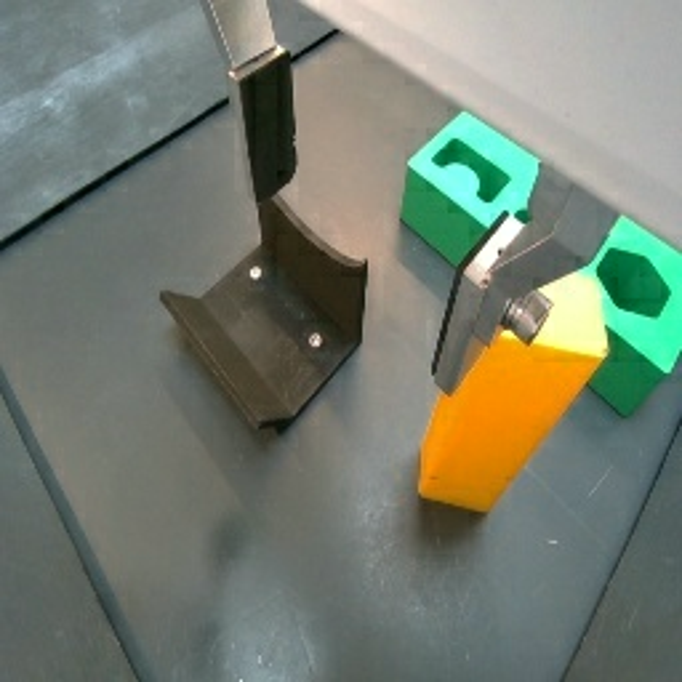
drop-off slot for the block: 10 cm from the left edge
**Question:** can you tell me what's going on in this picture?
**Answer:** a gripper's two metal fingers reach over a dark grey surface with a tall orange-yellow block, a black bracket screwed down, and green blocks with shaped holes.

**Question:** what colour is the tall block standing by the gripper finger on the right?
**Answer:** orange-yellow

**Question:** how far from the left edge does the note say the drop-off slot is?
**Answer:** the note says it's 10 cm from the left edge.

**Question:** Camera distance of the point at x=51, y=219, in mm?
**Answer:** I'd say 408 mm.

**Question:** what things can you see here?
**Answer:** two gripper fingers, a tall orange-yellow block, a black bracket with screws, and green blocks with cut-out holes.

